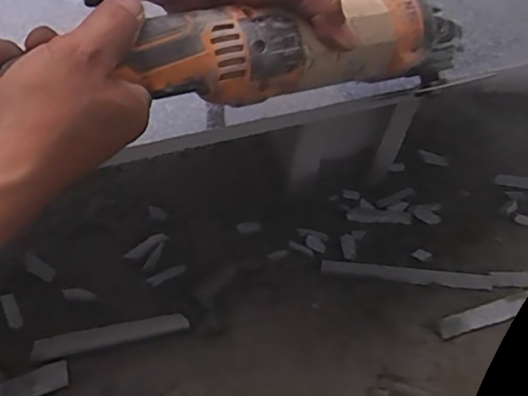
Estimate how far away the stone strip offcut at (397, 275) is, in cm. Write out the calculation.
Edges: (321, 267), (492, 283)
True size ≈ 19.3 cm
Size in pixels = √((492 − 321)² + (283 − 267)²) = 172 px
Focal length ≈ 560 px
Depth = focal length × true size ÷ size in pixels = 560 × 19.3 ÷ 172 = 62.8 cm
